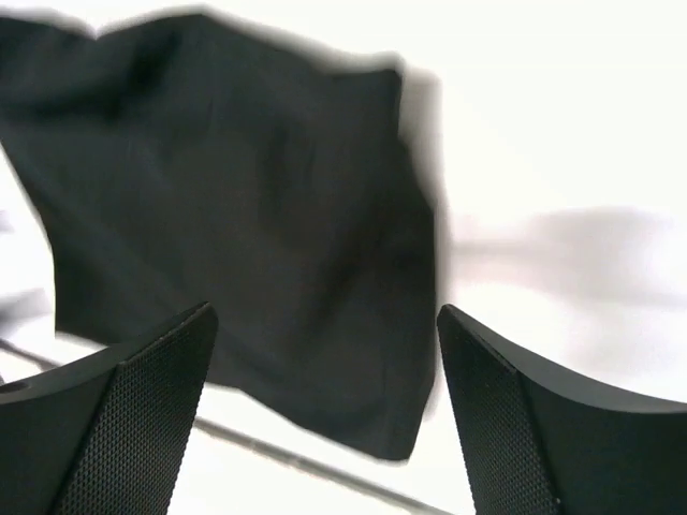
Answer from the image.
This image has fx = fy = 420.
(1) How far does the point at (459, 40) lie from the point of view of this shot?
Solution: Around 0.173 m
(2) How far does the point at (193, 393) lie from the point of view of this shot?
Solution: Around 0.129 m
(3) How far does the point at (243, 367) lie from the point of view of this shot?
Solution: Around 0.323 m
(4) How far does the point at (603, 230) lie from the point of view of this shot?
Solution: Around 0.184 m
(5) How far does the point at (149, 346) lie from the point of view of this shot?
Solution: Around 0.101 m
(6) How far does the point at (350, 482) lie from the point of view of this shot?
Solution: Around 0.391 m
